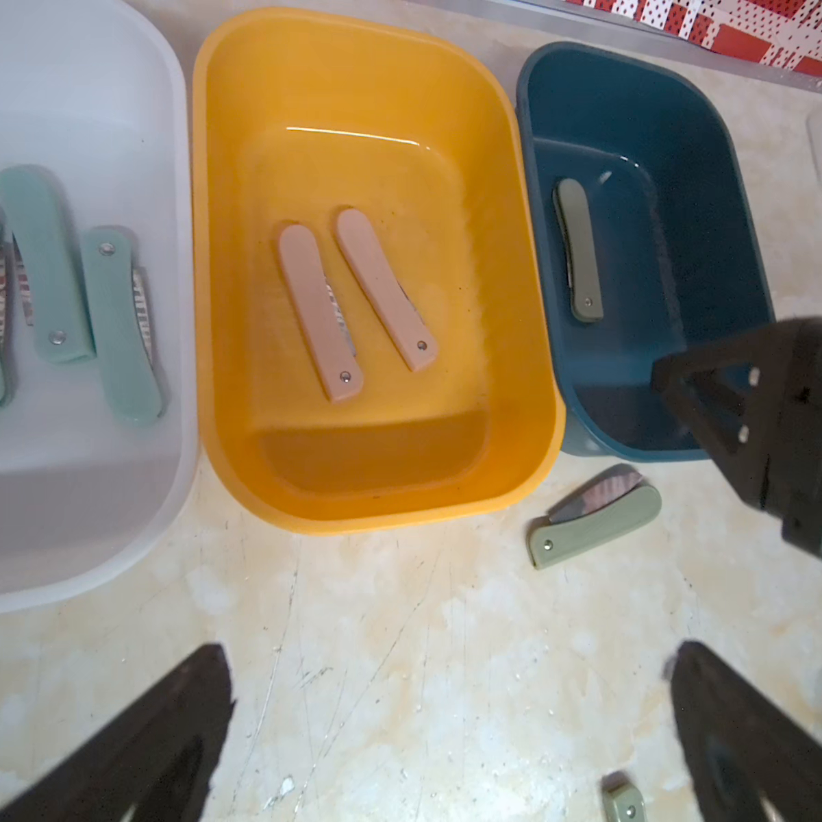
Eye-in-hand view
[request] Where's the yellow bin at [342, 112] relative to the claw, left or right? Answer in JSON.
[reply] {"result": "left"}
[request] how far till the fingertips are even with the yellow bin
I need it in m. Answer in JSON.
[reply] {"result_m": 0.266}
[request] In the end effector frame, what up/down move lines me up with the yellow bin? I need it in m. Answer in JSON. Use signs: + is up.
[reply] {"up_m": 0.111}
